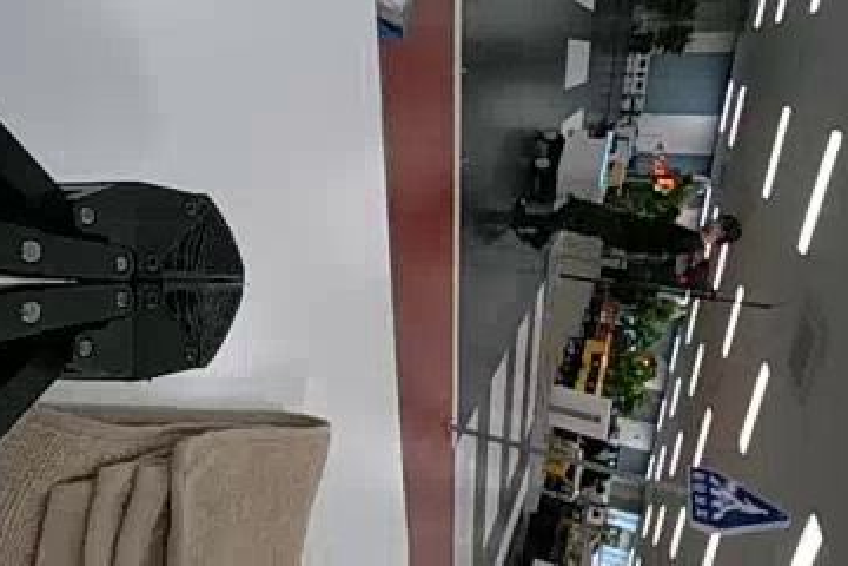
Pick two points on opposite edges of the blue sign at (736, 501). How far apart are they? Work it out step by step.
True size ≈ 40.9 cm
Edge pixels: (689, 501), (766, 501)
Apparent size = 766 - 689 = 77 px
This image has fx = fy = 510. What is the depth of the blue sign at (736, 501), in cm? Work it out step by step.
Depth = focal length · true size / apparent size = 510 · 40.9 / 77 = 270.9 cm
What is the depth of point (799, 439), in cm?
475.5
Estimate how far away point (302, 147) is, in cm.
37.5
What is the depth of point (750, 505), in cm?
282.2
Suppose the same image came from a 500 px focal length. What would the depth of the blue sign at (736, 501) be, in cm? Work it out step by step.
Depth = focal length · true size / apparent size = 500 · 40.9 / 77 = 265.6 cm
